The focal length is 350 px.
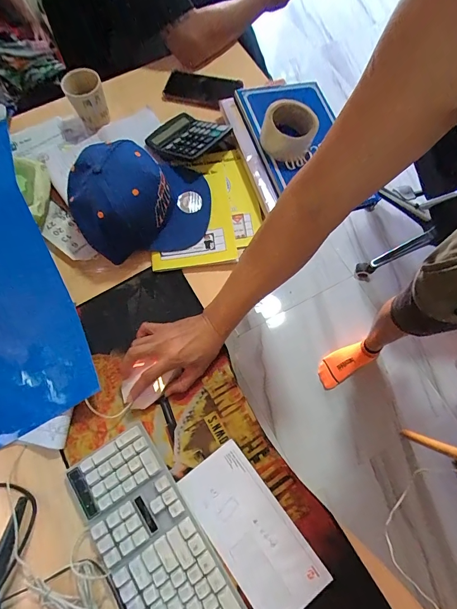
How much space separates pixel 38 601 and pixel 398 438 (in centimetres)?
110.2

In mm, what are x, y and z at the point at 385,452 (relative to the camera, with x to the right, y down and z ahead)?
(536, 505, 1180)

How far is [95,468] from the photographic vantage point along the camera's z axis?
494mm

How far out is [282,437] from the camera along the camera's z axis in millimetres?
1234

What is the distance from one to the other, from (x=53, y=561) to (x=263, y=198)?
650mm

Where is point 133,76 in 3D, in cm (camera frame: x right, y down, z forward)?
(-20.9, -50.5, 76.6)

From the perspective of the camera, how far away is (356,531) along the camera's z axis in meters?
1.035

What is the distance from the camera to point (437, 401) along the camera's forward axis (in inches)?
48.72

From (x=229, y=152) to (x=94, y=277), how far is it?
34.8 cm

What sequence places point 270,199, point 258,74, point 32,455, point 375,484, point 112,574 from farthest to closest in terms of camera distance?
1. point 375,484
2. point 258,74
3. point 270,199
4. point 32,455
5. point 112,574

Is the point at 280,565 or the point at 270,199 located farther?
the point at 270,199

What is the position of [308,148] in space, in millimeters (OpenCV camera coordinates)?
(145, -283, 631)

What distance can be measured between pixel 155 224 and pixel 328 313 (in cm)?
98.5

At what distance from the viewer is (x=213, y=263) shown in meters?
0.619

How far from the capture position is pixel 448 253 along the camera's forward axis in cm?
62.9

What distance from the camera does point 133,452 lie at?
1.645ft

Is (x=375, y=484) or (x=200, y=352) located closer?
(x=200, y=352)

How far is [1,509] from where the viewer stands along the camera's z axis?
0.495 meters

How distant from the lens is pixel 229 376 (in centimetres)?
56.1

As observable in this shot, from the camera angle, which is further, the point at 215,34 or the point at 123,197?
the point at 215,34

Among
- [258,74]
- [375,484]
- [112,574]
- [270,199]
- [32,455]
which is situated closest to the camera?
[112,574]

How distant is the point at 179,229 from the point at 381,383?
100.3cm

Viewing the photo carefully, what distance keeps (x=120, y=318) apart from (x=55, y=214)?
0.825ft
